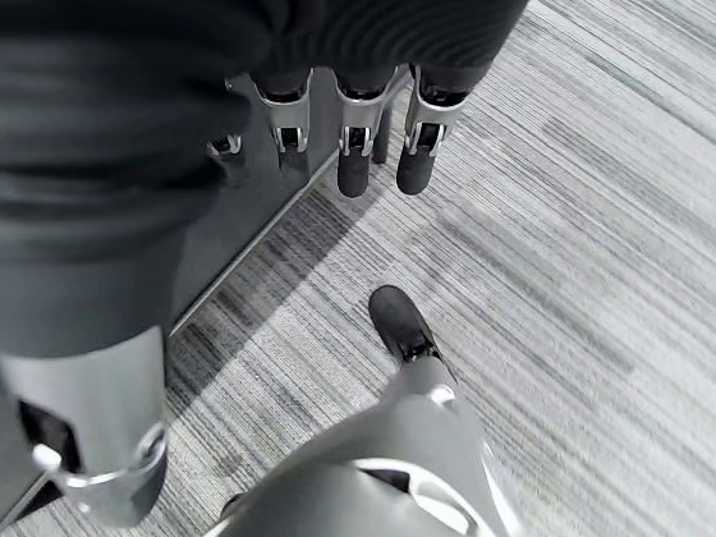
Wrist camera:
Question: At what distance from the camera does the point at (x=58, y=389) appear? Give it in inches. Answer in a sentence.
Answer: The z-distance from the camera to the point at (x=58, y=389) is 2.7 in.

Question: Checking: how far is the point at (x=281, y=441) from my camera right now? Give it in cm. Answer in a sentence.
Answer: Measured from the camera, the point at (x=281, y=441) is 57.0 cm away.

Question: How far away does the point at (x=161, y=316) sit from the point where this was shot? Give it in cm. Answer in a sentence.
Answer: In this image, the depth of the point at (x=161, y=316) is roughly 8.3 cm.

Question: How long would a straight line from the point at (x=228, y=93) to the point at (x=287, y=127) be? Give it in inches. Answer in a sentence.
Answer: The direct distance between the point at (x=228, y=93) and the point at (x=287, y=127) works out to 3.6 in.

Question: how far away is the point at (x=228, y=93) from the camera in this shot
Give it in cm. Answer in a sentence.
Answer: Seen from the camera, the point at (x=228, y=93) lies at a depth of 6.4 cm.

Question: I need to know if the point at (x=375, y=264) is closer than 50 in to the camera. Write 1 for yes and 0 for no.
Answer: 1

